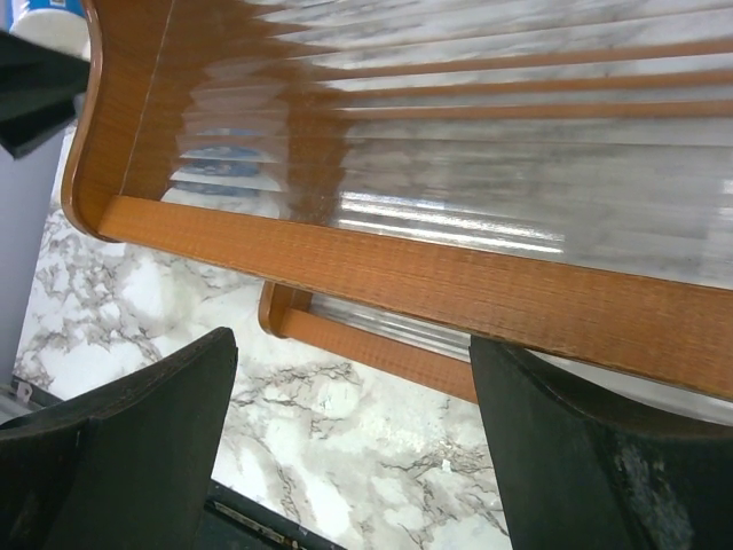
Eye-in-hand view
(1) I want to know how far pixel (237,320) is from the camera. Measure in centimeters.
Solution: Roughly 37.8 cm.
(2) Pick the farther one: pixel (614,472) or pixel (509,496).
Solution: Pixel (509,496).
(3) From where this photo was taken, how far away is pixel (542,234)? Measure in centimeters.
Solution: Roughly 25.6 cm.
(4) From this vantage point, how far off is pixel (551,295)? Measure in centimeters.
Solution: Roughly 9.9 cm.
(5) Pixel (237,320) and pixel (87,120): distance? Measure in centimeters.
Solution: Roughly 21.1 cm.
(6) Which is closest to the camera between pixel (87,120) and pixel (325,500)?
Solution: Pixel (87,120).
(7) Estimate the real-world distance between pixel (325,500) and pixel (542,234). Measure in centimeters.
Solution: Roughly 22.4 cm.
